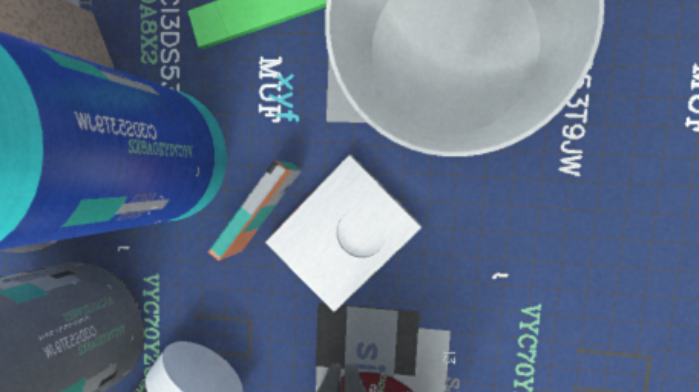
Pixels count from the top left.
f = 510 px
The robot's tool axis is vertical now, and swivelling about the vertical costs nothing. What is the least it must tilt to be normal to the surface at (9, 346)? approximately 90 degrees
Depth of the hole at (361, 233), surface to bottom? approximately 0.2 in
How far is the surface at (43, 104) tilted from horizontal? approximately 90 degrees
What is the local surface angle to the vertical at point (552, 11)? approximately 16 degrees
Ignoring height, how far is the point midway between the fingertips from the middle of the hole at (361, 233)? approximately 1.0 in
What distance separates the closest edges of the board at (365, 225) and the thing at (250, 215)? approximately 0.4 in
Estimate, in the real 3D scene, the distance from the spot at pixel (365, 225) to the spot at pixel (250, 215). approximately 2.2 in
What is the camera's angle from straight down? approximately 9 degrees
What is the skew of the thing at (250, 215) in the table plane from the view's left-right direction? approximately 52 degrees
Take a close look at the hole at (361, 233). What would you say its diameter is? approximately 1.0 in
